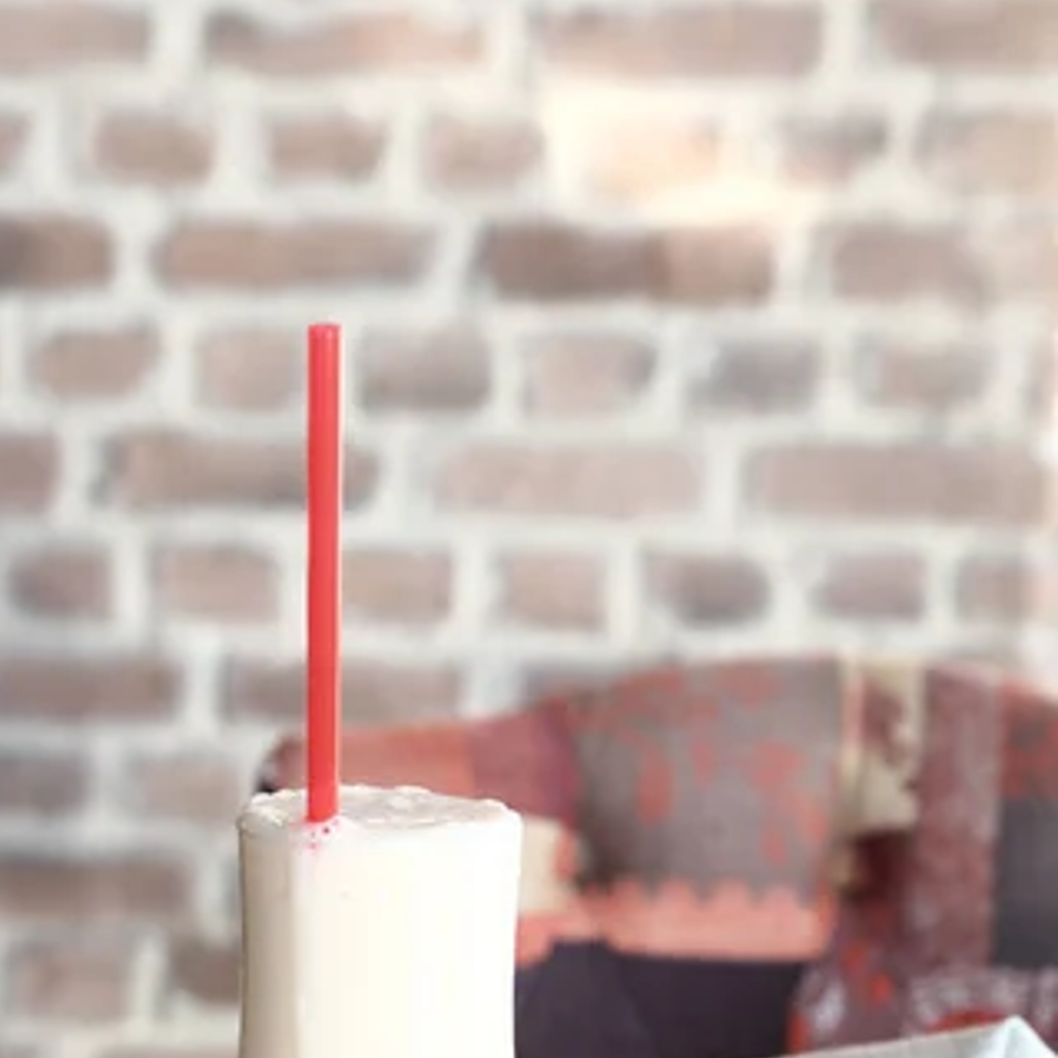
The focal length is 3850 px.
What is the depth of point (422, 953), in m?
0.920
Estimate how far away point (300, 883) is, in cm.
91.4
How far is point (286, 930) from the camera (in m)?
0.922
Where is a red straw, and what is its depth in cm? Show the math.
Position in the image: (323, 568)
Edges: (316, 820), (323, 323)
Size in the image = √((323 − 316)² + (820 − 323)²) = 497 px
Physical size ≈ 11.6 cm
Distance = focal length × physical size ÷ size in the image = 3850 × 11.6 ÷ 497 = 89.9 cm
